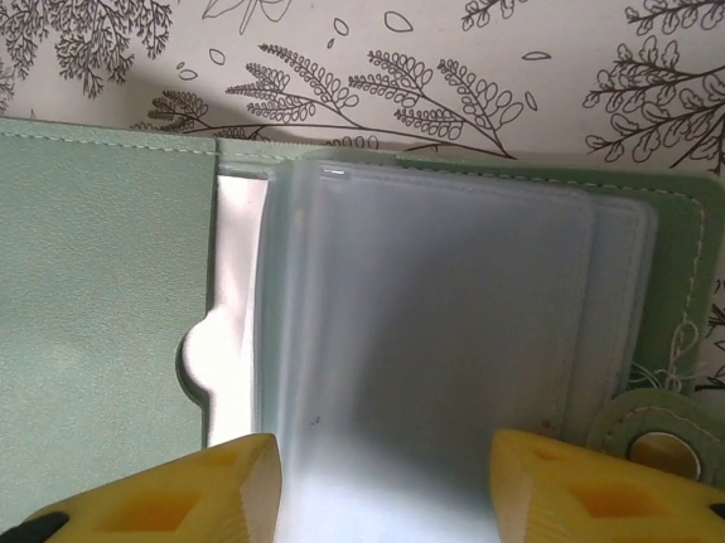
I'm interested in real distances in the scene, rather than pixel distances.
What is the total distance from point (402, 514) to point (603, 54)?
98 millimetres

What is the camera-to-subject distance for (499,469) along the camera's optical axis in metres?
0.086

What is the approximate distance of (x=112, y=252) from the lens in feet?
0.376

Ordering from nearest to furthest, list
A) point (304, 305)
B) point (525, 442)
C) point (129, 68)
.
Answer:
point (525, 442), point (304, 305), point (129, 68)

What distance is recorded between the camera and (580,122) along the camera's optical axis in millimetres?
87

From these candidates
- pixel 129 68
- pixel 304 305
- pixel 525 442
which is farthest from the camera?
pixel 129 68

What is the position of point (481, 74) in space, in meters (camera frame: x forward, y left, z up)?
(0.093, -0.023, 0.038)

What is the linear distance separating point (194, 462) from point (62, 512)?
1.8cm

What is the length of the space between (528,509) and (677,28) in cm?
8.1

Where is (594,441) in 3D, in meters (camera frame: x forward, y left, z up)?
(0.084, -0.040, -0.030)

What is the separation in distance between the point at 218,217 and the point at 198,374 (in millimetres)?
40

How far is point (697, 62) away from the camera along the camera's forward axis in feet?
0.255

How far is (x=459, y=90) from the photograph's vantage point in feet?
0.313

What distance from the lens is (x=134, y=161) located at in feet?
0.365

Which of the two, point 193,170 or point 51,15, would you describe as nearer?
point 193,170

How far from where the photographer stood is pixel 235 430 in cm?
12.2

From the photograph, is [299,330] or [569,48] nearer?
[569,48]

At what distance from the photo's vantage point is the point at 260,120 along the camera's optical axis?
0.117 metres

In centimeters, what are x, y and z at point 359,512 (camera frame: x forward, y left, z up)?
(10.8, 0.0, -5.3)

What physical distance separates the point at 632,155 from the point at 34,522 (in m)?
0.105

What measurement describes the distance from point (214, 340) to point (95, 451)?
51mm

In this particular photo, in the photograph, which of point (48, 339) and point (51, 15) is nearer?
point (48, 339)

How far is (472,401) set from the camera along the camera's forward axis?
94 mm
